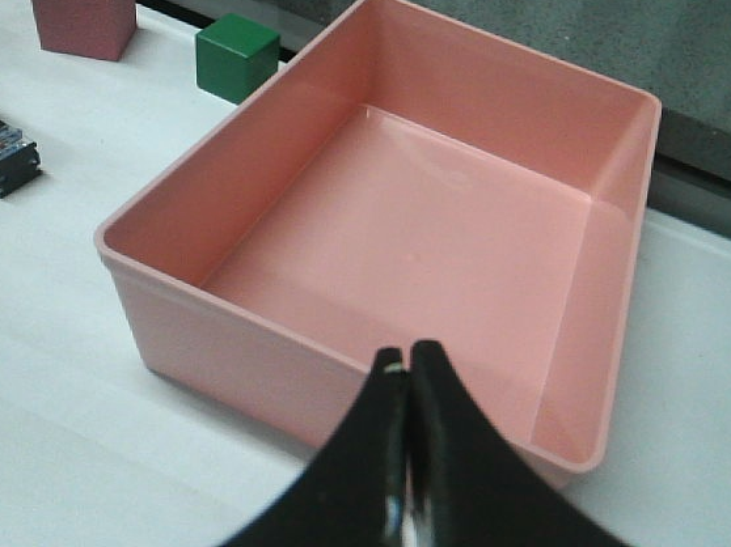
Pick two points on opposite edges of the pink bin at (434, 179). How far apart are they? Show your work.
True size ≈ 25.5 cm
Edge pixels: (148, 186), (633, 266)
Apparent size = √((633 − 148)² + (266 − 186)²) = 492 px
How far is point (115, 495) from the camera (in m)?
0.308
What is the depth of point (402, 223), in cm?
47.5
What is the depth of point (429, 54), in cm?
51.7
